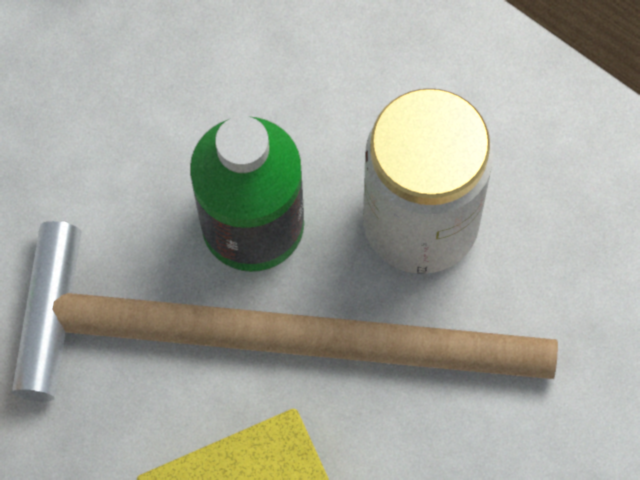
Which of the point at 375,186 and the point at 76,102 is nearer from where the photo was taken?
the point at 375,186

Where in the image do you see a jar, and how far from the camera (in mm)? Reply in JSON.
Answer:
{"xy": [426, 180], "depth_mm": 1021}

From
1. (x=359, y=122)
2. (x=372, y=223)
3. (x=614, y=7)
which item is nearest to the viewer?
(x=372, y=223)

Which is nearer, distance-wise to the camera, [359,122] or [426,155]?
[426,155]

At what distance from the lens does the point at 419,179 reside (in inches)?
40.22

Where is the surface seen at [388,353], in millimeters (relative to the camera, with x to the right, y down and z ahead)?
(42, 70, 1099)

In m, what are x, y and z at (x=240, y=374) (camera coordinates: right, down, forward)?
(-0.050, 0.084, 1.118)

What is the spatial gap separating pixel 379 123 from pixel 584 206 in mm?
188

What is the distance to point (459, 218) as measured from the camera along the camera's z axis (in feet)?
3.46

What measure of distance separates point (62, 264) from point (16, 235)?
0.168 ft

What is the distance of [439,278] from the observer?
44.83 inches

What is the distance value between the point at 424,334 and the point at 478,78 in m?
0.19

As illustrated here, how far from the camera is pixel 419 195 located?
3.345 ft

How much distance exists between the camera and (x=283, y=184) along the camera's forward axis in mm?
1053

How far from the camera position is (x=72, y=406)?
1.11 meters

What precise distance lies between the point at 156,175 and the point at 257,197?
0.14 metres

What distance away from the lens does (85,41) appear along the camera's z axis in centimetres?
120.0

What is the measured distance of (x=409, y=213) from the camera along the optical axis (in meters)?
1.04
